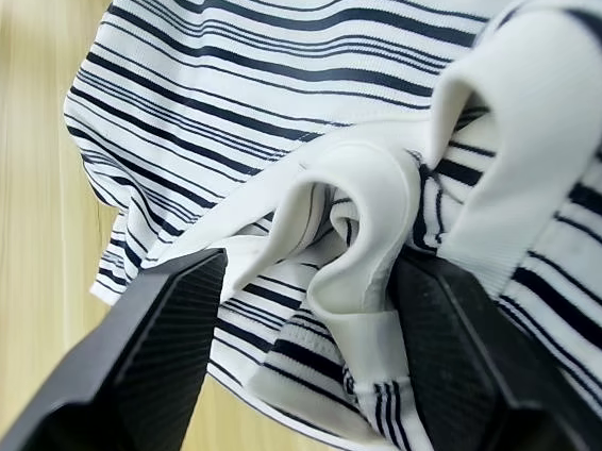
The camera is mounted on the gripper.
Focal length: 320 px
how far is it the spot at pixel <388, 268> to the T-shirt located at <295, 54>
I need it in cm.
8.9 centimetres.
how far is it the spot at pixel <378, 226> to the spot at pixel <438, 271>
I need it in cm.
1.8 centimetres.
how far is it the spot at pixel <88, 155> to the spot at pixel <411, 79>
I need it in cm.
17.2 centimetres.
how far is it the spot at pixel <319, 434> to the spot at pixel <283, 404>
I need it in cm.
1.3 centimetres.
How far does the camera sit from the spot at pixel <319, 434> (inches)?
3.5 inches.
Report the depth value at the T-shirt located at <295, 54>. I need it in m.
0.123 metres.
